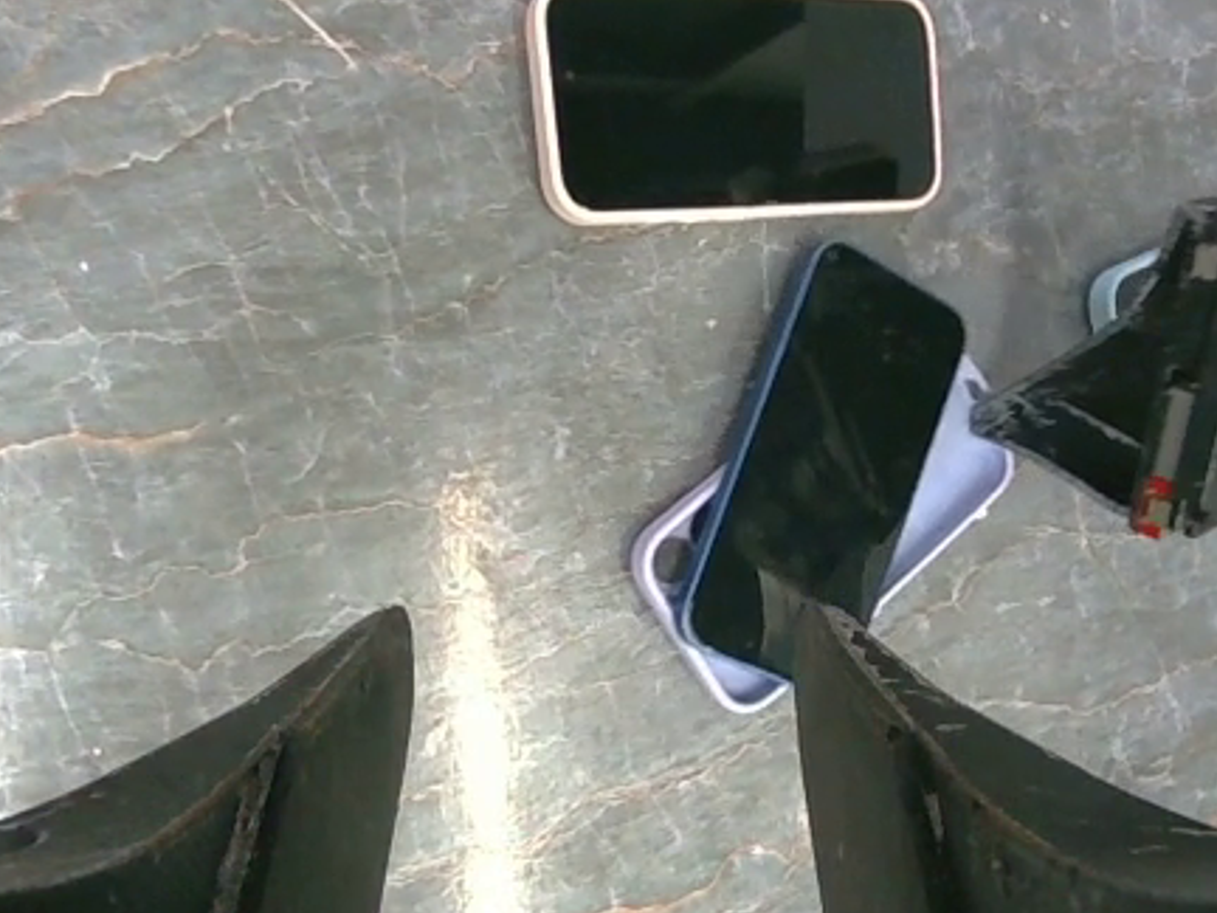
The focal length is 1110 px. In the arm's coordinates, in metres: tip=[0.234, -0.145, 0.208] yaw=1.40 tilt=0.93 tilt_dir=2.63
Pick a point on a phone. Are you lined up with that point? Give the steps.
Phone: at (694, 97)
Spot straight below the gripper: (340, 549)
Error right in the picture ≈ 0.111 m
Error up in the picture ≈ 0.144 m
Picture right, in the arm's axes = (cos(yaw), sin(yaw)) = (cos(1.40), sin(1.40)) = (0.170, 0.985)
Picture up, in the arm's axes = (-sin(yaw), cos(yaw)) = (-0.985, 0.170)
Move = error right × picture right + error up × picture up = 0.111 × (0.170, 0.985) + 0.144 × (-0.985, 0.170) = (-0.123, 0.134) m
Target = tip + move = (0.234, -0.145) + (-0.123, 0.134) = (0.111, -0.011) m
Length of the move = √((-0.123)² + 0.134²) = 0.182 m
Lined up (within 0.02 m)? 0.182 ≥ 0.02, so no
